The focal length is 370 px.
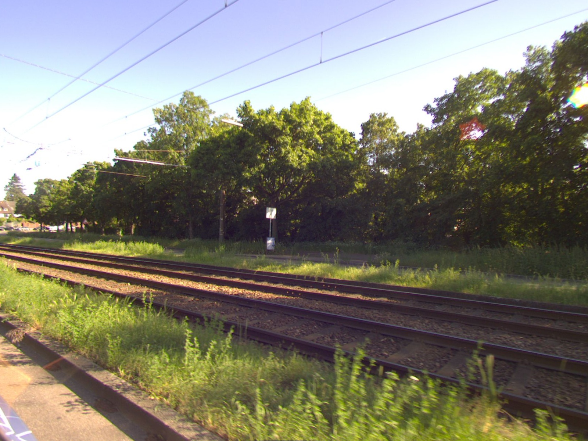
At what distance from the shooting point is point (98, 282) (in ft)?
35.5

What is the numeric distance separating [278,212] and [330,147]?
279 inches

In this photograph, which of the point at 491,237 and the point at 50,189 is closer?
the point at 491,237

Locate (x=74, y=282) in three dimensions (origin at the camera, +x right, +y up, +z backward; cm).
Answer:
(-660, -181, -1086)

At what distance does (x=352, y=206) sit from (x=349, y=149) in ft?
14.4

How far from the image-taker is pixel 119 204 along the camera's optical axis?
152 feet

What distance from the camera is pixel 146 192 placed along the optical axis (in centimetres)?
4151

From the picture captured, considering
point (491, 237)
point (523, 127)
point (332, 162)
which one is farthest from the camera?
point (332, 162)

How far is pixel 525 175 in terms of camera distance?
62.2ft

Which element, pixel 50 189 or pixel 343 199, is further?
pixel 50 189

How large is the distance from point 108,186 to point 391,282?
4435cm

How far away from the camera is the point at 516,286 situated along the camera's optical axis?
815 cm

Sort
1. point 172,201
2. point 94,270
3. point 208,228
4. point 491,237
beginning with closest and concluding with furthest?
point 94,270
point 491,237
point 208,228
point 172,201

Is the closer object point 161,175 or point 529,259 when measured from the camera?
point 529,259

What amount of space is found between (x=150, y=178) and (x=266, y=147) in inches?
723

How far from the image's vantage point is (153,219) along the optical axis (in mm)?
43296

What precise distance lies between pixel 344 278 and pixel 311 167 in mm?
15574

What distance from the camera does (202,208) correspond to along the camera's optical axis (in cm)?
4074

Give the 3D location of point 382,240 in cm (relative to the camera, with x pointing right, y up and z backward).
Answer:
(723, -156, -3028)

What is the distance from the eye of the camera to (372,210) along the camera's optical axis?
90.3ft

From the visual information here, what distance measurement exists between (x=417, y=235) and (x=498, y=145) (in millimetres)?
7696

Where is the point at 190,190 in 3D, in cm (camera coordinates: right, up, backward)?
(-1085, 302, -3812)

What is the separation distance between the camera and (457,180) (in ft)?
74.6
